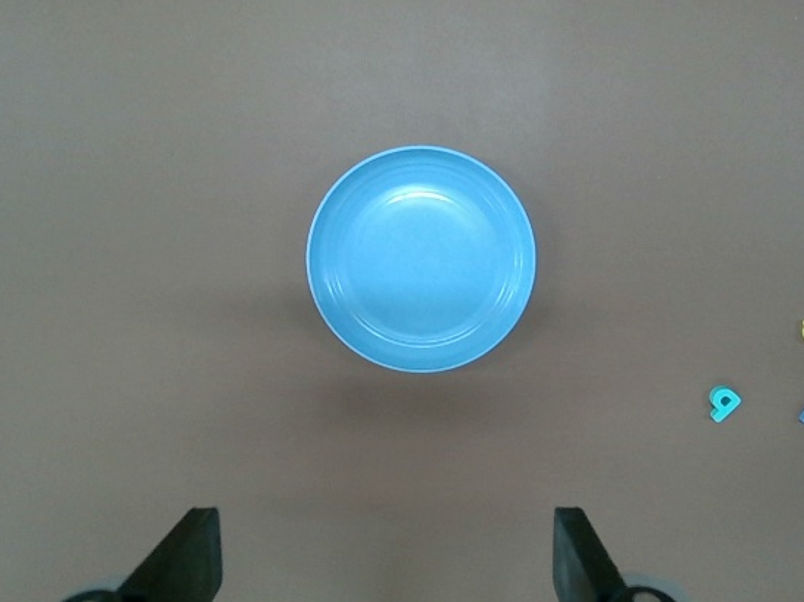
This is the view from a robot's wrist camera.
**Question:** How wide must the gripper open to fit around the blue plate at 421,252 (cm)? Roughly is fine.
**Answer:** The real-world width of the blue plate at 421,252 is close to 20 centimeters.

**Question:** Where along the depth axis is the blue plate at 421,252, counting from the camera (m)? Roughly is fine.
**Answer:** The camera sees the blue plate at 421,252 at a depth of 0.51 meters.

